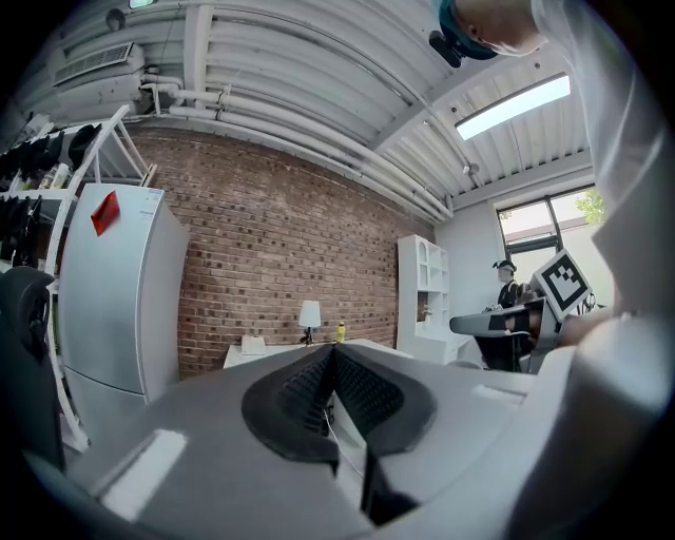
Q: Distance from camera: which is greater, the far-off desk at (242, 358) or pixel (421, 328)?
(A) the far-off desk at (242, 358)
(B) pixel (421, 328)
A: (B)
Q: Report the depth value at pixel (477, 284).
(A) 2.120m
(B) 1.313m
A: (A)
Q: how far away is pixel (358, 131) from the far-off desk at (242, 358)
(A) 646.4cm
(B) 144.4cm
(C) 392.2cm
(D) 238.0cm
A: (D)
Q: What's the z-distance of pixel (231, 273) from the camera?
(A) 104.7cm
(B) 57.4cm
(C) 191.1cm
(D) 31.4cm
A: (A)
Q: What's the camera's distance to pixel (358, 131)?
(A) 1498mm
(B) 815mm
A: (A)
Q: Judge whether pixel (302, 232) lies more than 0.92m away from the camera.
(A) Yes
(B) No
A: (A)
